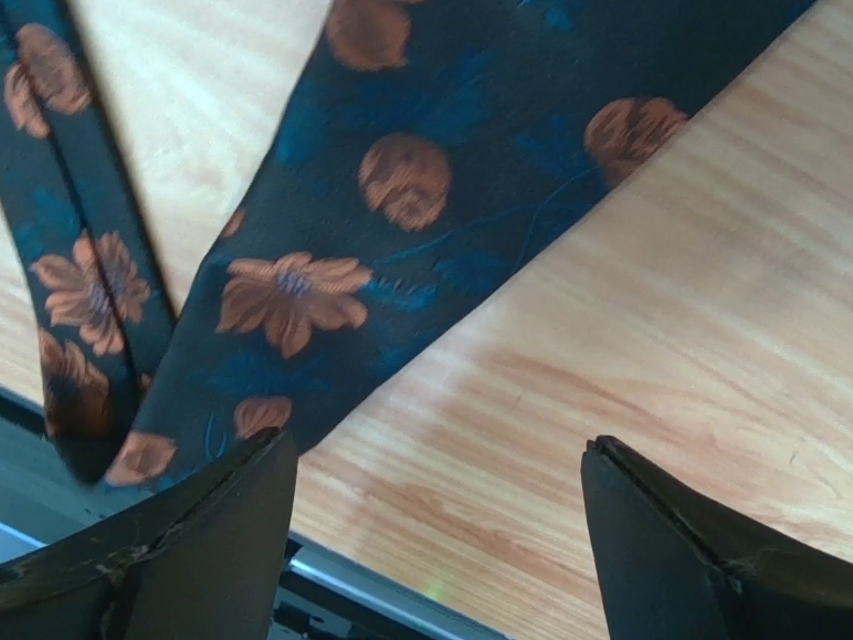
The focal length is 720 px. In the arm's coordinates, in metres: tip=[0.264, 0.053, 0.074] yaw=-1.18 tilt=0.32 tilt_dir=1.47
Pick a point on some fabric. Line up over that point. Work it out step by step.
Fabric: at (503, 81)
Spot straight below the gripper: (496, 289)
Error right in the image ≈ -0.001 m
Error up in the image ≈ 0.056 m
Image right, in the arm's axes = (cos(yaw), sin(yaw)) = (cos(-1.18), sin(-1.18)) = (0.381, -0.925)
Image up, in the arm's axes = (-sin(yaw), cos(yaw)) = (0.925, 0.381)
Move = error right * image right + error up * image up = -0.001 * (0.381, -0.925) + 0.056 * (0.925, 0.381) = (0.051, 0.022) m
New position = tip + move = (0.264, 0.053) + (0.051, 0.022) = (0.315, 0.075) m
Length of the move = sqrt(0.051^2 + 0.022^2) = 0.056 m
Lined up before the move (within 0.02 m)? 0.056 >= 0.02, so no
